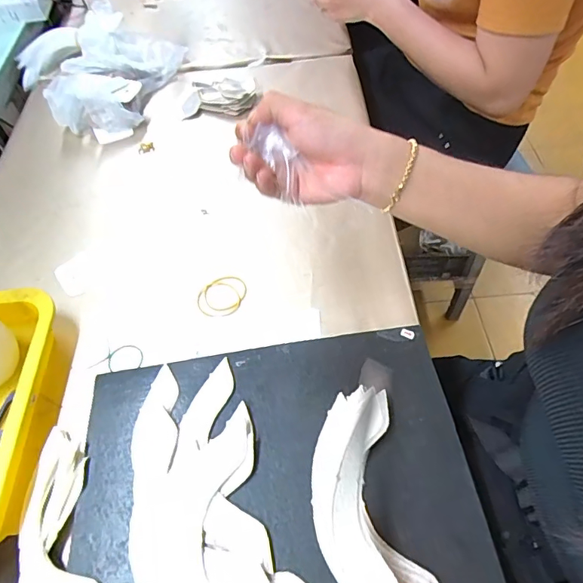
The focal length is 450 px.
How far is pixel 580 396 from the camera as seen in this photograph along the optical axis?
0.224m

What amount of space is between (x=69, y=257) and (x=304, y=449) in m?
0.352

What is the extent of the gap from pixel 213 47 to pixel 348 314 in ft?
1.818

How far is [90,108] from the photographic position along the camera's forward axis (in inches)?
24.20

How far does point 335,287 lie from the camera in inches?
18.98

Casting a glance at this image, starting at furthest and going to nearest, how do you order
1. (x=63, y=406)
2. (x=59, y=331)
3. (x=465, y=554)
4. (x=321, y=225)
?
(x=321, y=225) > (x=59, y=331) > (x=63, y=406) > (x=465, y=554)

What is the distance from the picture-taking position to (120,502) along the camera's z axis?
35.3 cm

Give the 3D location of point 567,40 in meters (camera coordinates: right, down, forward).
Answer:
(0.377, -0.343, 0.599)

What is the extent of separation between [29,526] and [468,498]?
34.0 centimetres

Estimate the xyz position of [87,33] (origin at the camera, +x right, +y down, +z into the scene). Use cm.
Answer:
(-33.1, -41.9, 71.6)

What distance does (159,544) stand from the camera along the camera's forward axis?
33.1 centimetres

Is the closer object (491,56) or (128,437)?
(128,437)

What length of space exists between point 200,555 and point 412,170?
1.062 feet

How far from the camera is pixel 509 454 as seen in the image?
1.190 feet

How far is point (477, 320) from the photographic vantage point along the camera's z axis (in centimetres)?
123.1

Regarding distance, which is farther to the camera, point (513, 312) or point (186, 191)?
point (513, 312)

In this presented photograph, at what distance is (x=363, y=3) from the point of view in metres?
0.592

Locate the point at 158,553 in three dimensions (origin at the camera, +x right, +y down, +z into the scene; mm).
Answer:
(-95, 187, 328)

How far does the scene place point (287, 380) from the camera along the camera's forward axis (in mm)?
401

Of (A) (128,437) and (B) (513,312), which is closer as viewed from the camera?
(A) (128,437)

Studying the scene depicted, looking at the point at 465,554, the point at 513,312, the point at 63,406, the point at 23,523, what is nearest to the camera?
the point at 465,554

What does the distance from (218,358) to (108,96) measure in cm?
43.6

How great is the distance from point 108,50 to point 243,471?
2.161 ft
